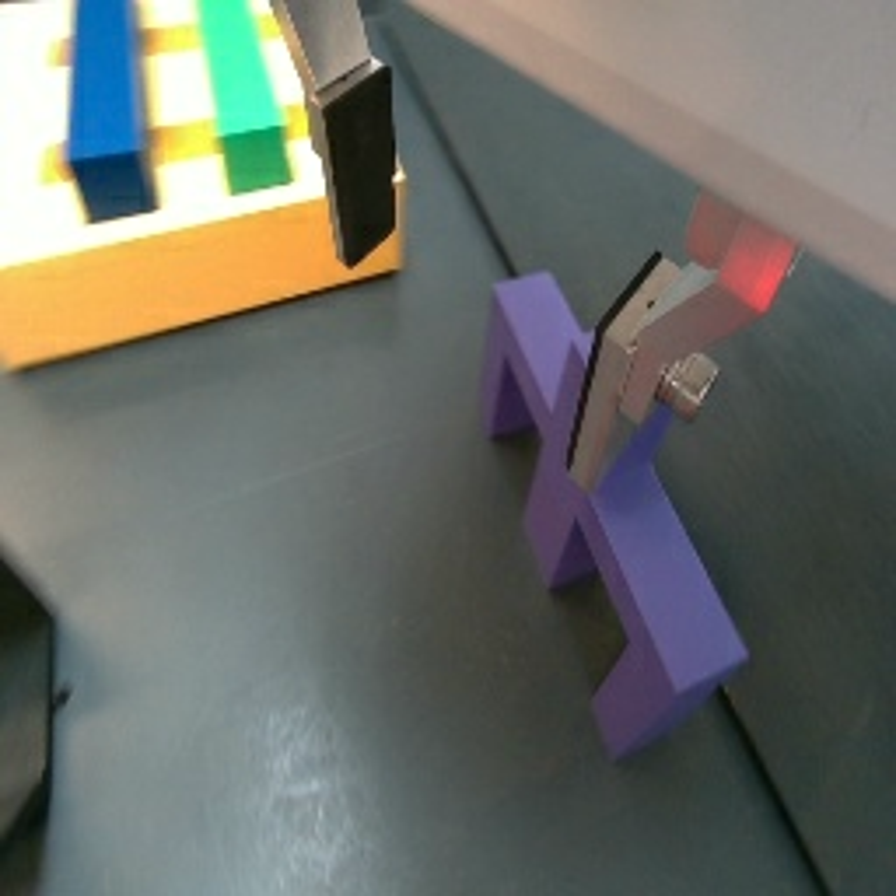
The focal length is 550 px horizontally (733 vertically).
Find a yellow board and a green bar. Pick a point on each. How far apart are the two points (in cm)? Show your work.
Yellow board: at (71, 285), depth: about 28.4 cm
Green bar: at (250, 124), depth: about 28.7 cm
Offset in the image plane: about 11.3 cm
Depth offset = 28.7 - 28.4 = 0.3 cm
Straight-line distance = sqrt(offset in the image plane^2 + depth offset^2) = sqrt(11.3^2 + 0.3^2) = 11.3 cm
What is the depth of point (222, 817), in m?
0.210
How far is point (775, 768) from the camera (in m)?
0.224
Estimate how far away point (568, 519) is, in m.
0.231
